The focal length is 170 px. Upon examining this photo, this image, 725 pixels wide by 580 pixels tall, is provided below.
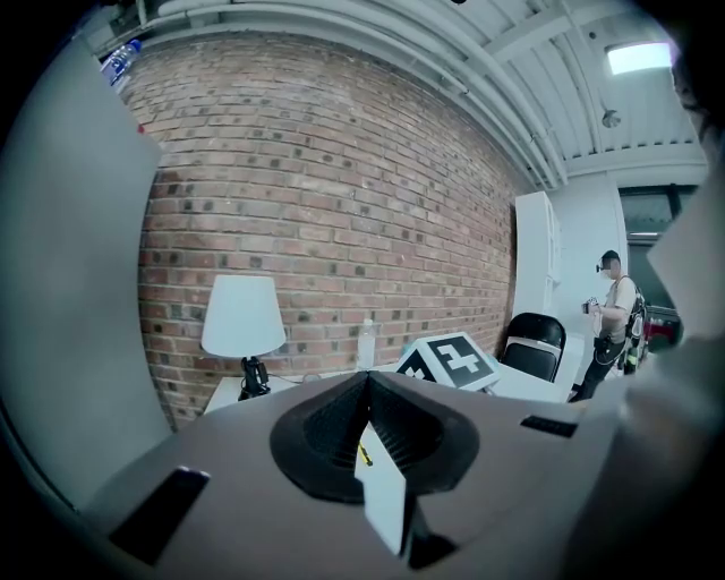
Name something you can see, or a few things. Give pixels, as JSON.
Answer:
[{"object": "pencil", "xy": [364, 453]}]

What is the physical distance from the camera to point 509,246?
112.9 centimetres

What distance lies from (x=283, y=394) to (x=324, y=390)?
0.068ft

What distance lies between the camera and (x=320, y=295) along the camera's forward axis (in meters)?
0.594

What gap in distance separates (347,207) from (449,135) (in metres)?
0.904

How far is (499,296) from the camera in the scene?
109.6 centimetres

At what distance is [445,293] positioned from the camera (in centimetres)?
84.4

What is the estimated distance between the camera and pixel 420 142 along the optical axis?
713mm

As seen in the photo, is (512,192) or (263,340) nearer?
(263,340)

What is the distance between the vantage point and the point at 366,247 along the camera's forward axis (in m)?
0.648

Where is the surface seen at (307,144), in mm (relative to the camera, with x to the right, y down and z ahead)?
(-209, -529, 515)

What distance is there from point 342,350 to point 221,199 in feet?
2.268

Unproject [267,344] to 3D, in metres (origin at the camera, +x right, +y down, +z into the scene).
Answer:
(-0.219, 0.135, 0.352)

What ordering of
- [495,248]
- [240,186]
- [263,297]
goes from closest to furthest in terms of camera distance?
[263,297] < [240,186] < [495,248]

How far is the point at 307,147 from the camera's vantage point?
51.7 centimetres

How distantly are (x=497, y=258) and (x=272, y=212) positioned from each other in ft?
4.558

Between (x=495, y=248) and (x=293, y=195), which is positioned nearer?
(x=293, y=195)

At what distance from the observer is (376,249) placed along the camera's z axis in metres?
0.666
